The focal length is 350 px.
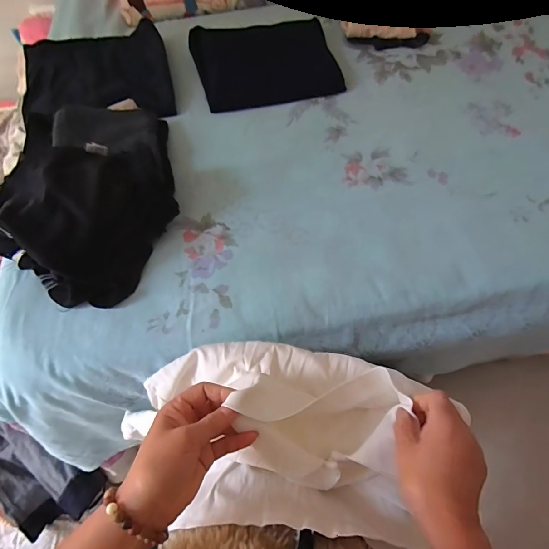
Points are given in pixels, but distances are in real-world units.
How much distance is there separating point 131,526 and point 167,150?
60.9 centimetres

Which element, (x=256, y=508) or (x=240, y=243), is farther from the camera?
(x=240, y=243)

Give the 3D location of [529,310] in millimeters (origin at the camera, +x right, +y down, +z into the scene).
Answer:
(402, 57, 555)

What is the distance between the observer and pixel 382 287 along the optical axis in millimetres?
531

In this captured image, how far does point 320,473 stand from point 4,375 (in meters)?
0.46

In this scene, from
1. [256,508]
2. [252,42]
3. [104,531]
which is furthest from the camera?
[252,42]

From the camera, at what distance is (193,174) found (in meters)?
0.66

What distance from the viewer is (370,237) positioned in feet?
1.90

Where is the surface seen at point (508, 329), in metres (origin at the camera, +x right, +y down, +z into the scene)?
(0.377, 0.088, 0.566)

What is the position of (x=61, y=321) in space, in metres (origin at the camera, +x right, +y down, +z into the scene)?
(-0.313, 0.068, 0.515)

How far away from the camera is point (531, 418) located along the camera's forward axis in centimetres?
93.2

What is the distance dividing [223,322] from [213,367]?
0.07 metres

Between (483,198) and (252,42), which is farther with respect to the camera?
(252,42)

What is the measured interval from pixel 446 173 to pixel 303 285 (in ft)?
1.18

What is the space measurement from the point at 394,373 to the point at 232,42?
2.388 ft

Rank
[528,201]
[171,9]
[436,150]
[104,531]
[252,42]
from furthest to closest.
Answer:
[171,9], [252,42], [436,150], [528,201], [104,531]

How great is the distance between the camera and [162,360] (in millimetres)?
494

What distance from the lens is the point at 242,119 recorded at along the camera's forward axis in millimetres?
750

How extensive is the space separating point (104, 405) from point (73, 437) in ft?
0.43

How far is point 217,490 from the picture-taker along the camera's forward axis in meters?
0.38

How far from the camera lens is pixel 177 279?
0.55m

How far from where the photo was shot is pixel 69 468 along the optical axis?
0.69m

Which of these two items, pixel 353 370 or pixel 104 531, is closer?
pixel 104 531
